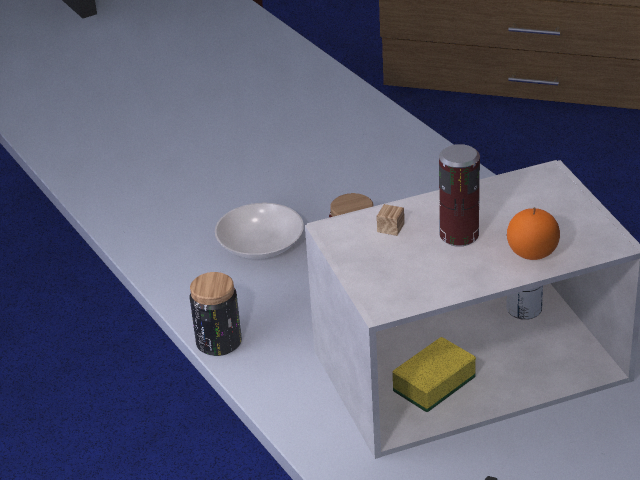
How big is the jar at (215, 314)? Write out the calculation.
Actual size ≈ 12.5 cm
Opposite edges: (210, 272), (220, 355)
Apparent size = √((220 - 210)² + (355 - 272)²) = 84 px
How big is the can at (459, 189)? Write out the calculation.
Actual size ≈ 14.0 cm
Opposite edges: (459, 144), (459, 246)
Apparent size = 246 - 144 = 102 px
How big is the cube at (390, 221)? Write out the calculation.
Actual size ≈ 3.7 cm
Opposite edges: (388, 233), (393, 206)
Apparent size = √((393 - 388)² + (233 - 206)²) = 27 px
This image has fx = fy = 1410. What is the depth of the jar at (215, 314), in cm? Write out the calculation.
Depth = focal length · actual size / apparent size = 1410 · 12.5 / 84 = 209.8 cm
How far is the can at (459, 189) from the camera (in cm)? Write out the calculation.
Depth = focal length · actual size / apparent size = 1410 · 14.0 / 102 = 193.5 cm
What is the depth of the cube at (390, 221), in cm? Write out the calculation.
Depth = focal length · actual size / apparent size = 1410 · 3.7 / 27 = 193.2 cm
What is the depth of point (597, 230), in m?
1.914
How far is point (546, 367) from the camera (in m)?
2.025
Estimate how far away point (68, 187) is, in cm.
249.1
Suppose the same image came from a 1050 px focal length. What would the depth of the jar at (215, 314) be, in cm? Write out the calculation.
Depth = focal length · actual size / apparent size = 1050 · 12.5 / 84 = 156.2 cm
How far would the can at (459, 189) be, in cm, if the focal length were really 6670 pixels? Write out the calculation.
Depth = focal length · actual size / apparent size = 6670 · 14.0 / 102 = 915.5 cm
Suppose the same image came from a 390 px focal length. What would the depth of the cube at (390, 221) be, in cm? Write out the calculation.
Depth = focal length · actual size / apparent size = 390 · 3.7 / 27 = 53.4 cm
